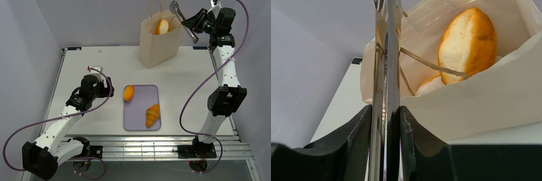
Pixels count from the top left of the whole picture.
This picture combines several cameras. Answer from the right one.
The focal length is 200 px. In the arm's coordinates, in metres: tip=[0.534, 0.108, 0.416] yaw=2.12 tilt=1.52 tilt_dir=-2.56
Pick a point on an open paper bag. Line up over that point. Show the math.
Open paper bag: pixel (484, 99)
Going straight down, the gripper lands at: (385, 109)
Offset right in the picture ≈ 0.045 m
Offset up in the picture ≈ 0.087 m
Picture right, in the arm's axes = (cos(yaw), sin(yaw)) = (cos(2.12), sin(2.12)) = (-0.522, 0.853)
Picture up, in the arm's axes = (-sin(yaw), cos(yaw)) = (-0.853, -0.522)
Move = offset right × picture right + offset up × picture up = 0.045 × (-0.522, 0.853) + 0.087 × (-0.853, -0.522) = (-0.098, -0.007) m
Target = tip + move = (0.534, 0.108) + (-0.098, -0.007) = (0.436, 0.101) m
Length of the move = √((-0.098)² + (-0.007)²) = 0.098 m
Lined up to begin with (within 0.02 m)? 0.098 ≥ 0.02, so no
